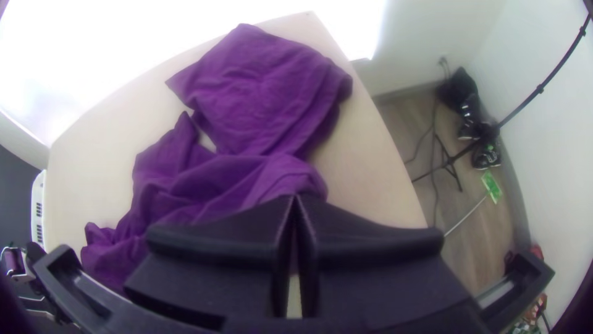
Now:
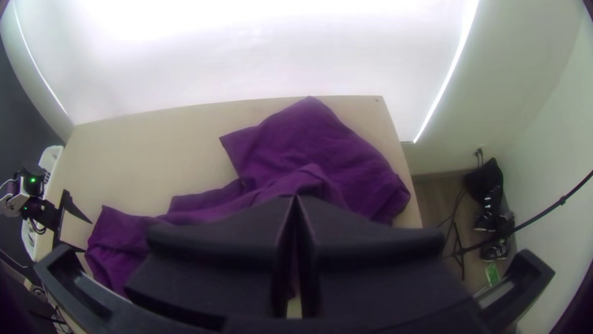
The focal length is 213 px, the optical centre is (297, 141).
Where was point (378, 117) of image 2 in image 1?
[310, 25]
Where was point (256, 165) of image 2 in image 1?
[198, 89]
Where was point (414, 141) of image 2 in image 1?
[370, 58]
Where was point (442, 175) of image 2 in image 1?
[411, 91]
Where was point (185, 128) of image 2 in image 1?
[139, 92]
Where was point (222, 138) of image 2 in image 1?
[167, 82]
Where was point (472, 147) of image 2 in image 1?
[434, 56]
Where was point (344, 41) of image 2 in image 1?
out of view
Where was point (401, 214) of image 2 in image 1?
[346, 102]
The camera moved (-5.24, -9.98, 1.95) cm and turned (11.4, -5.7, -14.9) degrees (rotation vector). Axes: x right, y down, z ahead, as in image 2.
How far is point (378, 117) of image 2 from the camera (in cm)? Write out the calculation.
Match in image 1: (310, 25)
Lens distortion: too large to triangulate
Depth by eye ≈ 45.9 cm
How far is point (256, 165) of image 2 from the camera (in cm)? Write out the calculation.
Match in image 1: (198, 89)
Lens distortion: too large to triangulate
Depth by eye ≈ 35.5 cm
